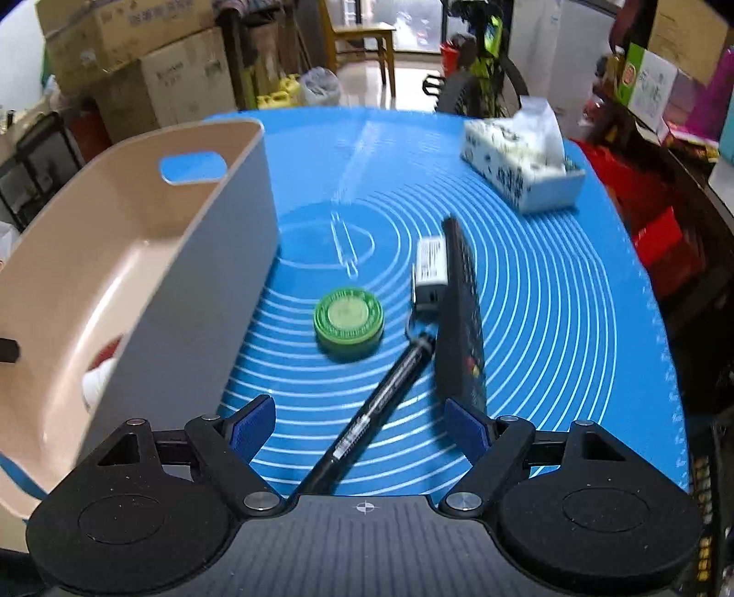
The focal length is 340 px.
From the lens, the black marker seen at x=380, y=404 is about 20.3 cm away.
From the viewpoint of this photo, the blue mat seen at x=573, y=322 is 24.8 cm away.
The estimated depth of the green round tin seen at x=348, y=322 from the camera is 23.2 cm.
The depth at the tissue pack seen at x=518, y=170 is 29.6 cm.
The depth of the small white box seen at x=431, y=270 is 23.7 cm.
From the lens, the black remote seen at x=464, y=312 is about 20.9 cm away.
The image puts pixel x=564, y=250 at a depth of 29.3 cm.
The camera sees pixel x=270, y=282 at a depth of 28.0 cm.
